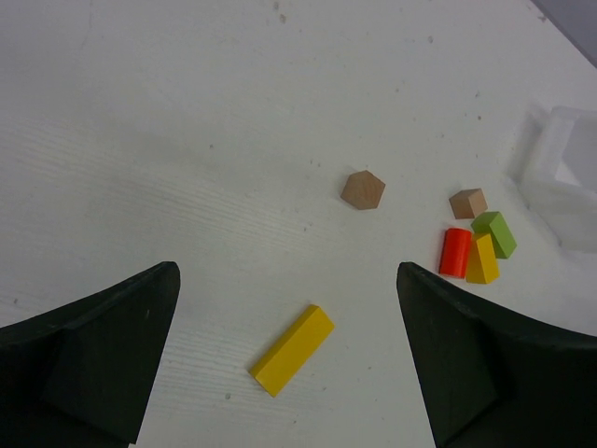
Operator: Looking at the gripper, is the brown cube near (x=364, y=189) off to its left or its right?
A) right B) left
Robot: A) right
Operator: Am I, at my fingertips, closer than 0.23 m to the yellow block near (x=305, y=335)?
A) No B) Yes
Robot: B) Yes
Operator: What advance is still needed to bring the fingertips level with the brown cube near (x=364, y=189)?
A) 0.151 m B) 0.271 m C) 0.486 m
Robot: A) 0.151 m
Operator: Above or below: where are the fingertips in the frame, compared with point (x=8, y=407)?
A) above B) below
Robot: A) above
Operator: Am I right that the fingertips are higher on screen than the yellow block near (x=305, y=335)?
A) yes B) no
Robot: A) yes
